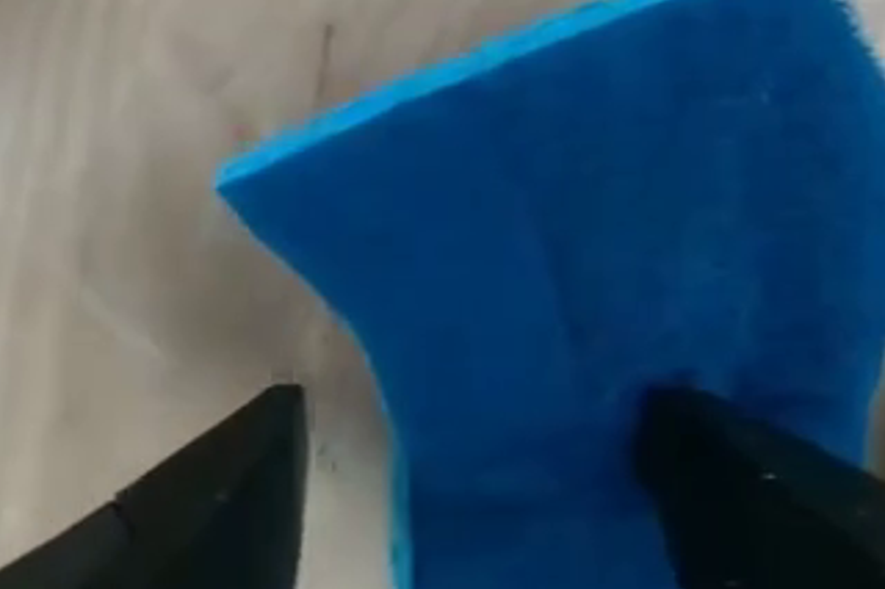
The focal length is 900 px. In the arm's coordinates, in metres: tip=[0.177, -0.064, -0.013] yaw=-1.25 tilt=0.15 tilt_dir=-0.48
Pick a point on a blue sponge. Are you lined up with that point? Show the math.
Blue sponge: at (620, 302)
Where the gripper would land: (472, 412)
Gap right in the image ≈ 0.016 m
Gap up in the image ≈ 0.015 m
Image right, in the arm's axes = (cos(yaw), sin(yaw)) = (cos(-1.25), sin(-1.25)) = (0.315, -0.949)
Image up, in the arm's axes = (-sin(yaw), cos(yaw)) = (0.949, 0.315)
Move = gap right × image right + gap up × image up = 0.016 × (0.315, -0.949) + 0.015 × (0.949, 0.315) = (0.019, -0.010) m
Goal = tip + move = (0.177, -0.064) + (0.019, -0.010) = (0.196, -0.074) m
Length of the move = √(0.019² + (-0.010)²) = 0.021 m
Lined up (within 0.02 m)? 0.021 ≥ 0.02, so no
